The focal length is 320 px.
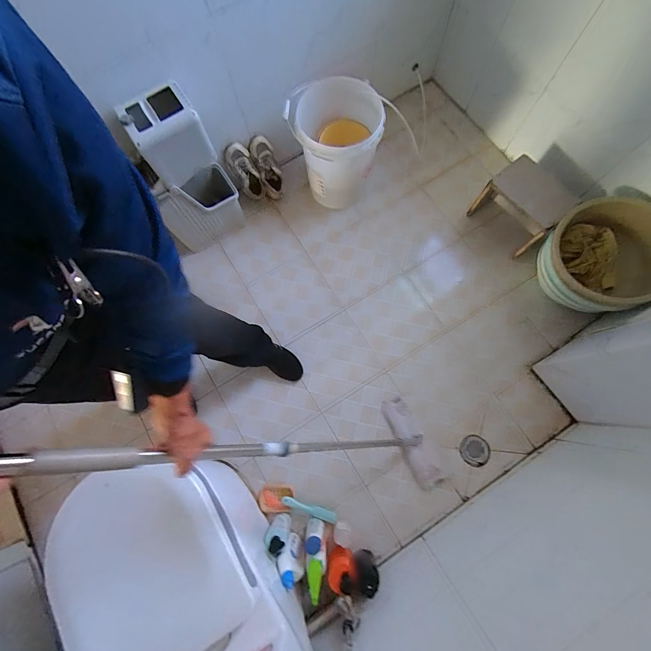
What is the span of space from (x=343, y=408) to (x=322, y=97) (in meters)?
1.172

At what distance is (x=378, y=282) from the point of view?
4.480ft

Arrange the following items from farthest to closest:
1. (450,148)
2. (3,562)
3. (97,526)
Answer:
(450,148), (3,562), (97,526)

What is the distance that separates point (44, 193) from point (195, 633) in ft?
3.020

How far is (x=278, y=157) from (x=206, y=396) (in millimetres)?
1076

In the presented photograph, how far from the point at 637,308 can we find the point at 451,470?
833 mm

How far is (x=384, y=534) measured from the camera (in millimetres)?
1119

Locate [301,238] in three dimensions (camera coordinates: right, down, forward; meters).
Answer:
(-0.107, -0.388, 1.419)

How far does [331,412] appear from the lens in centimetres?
122.7

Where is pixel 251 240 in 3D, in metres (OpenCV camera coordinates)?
(-0.329, -0.376, 1.405)

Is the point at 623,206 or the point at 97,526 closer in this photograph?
the point at 97,526

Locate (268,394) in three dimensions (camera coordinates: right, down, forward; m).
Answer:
(-0.227, 0.275, 1.257)

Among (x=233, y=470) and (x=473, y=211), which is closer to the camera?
(x=233, y=470)

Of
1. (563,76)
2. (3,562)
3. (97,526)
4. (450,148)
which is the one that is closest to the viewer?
(97,526)

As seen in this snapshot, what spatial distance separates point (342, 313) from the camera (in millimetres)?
1333

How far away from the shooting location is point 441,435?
1196mm

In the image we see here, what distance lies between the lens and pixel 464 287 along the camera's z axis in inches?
53.88

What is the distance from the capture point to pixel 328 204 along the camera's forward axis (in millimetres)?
1413

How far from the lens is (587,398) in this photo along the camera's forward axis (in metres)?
1.050

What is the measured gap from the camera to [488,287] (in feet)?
4.438

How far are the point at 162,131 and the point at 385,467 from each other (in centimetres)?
131.7

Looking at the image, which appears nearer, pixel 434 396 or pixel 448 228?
pixel 434 396

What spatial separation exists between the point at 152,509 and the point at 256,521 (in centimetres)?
42.8
